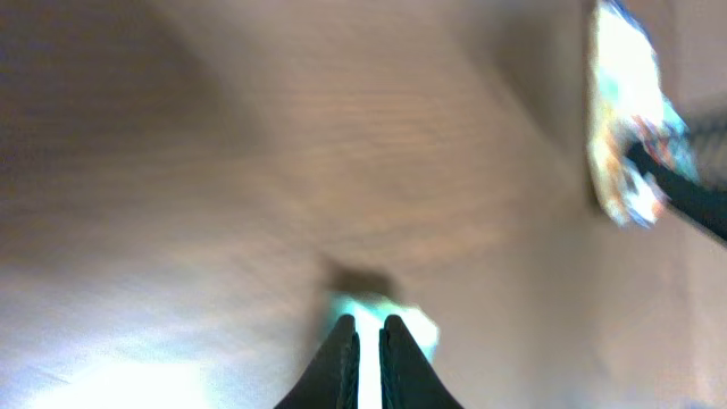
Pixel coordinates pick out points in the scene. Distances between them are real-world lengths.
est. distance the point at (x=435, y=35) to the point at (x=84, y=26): 7 inches.
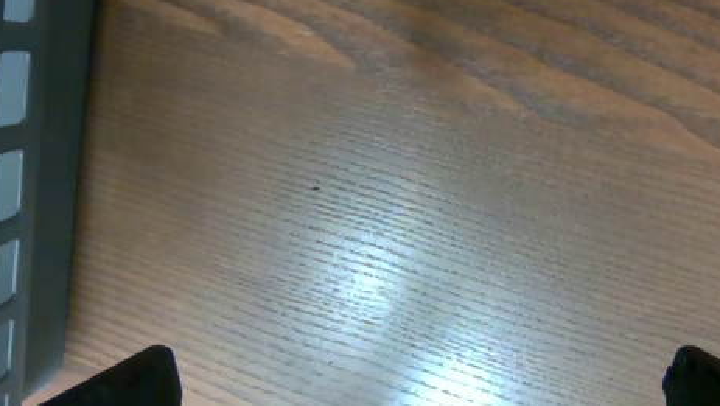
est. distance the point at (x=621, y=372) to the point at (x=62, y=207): 10 inches.
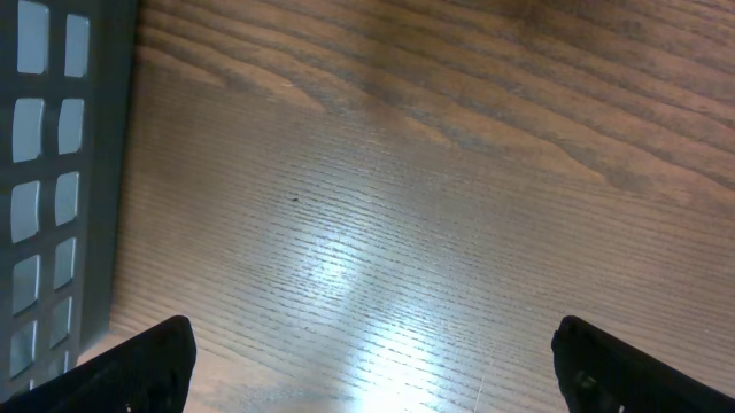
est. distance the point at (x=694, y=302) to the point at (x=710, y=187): 3 inches.
